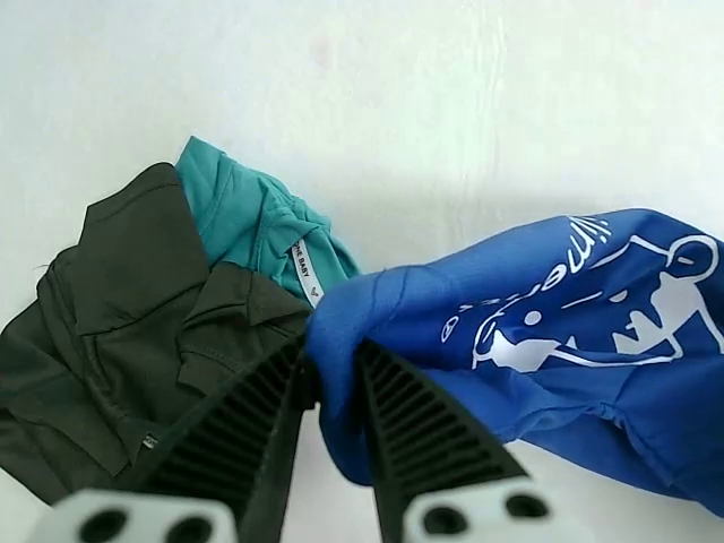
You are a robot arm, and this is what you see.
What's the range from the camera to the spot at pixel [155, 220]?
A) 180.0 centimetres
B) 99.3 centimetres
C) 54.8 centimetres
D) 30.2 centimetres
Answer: D
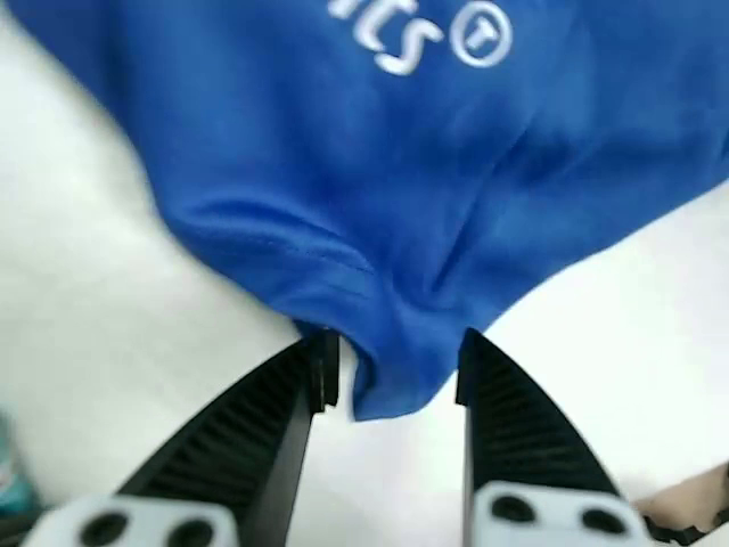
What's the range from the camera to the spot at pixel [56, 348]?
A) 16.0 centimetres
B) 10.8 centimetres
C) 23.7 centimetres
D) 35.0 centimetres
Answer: A
